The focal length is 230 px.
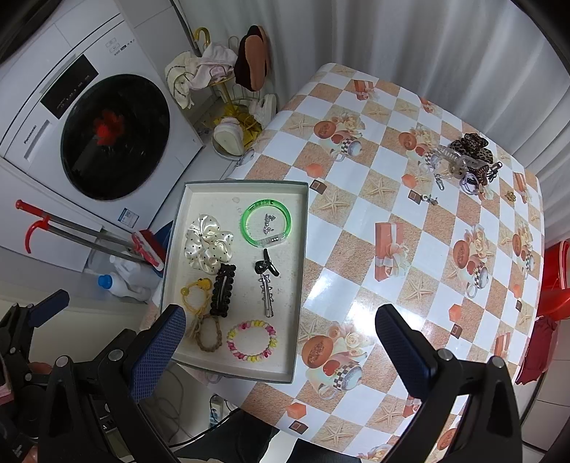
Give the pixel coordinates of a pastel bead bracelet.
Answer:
(253, 340)

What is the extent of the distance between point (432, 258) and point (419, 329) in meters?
0.119

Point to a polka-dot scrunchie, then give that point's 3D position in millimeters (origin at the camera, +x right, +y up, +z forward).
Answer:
[209,242], at (-112, -16, 321)

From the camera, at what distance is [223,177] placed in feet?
3.530

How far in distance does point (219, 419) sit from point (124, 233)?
0.941 m

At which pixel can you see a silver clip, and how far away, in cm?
(266, 293), 31.5 cm

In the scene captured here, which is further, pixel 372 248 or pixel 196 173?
pixel 196 173

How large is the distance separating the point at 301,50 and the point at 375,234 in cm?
75.0

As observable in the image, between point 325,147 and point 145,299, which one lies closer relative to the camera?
point 325,147

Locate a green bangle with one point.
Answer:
(265, 222)

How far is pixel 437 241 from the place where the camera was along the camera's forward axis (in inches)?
12.76

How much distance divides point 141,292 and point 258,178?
85.2 cm

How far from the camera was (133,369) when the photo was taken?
0.056 metres

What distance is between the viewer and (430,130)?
40.1 cm

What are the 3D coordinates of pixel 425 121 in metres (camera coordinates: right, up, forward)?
(0.333, 0.265, 0.411)

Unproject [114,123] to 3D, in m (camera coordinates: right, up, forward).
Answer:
(-0.596, 0.394, 0.553)

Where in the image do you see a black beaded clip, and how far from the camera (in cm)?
(222,289), 31.5 cm

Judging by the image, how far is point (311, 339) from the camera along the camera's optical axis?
0.981 ft

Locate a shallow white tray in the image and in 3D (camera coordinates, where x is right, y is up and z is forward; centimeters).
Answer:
(302, 249), at (2.5, -2.6, 32.4)

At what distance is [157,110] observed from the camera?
0.708 m

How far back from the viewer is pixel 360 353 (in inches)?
11.19

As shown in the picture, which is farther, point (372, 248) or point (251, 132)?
point (251, 132)

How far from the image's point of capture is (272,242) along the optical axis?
33.6cm
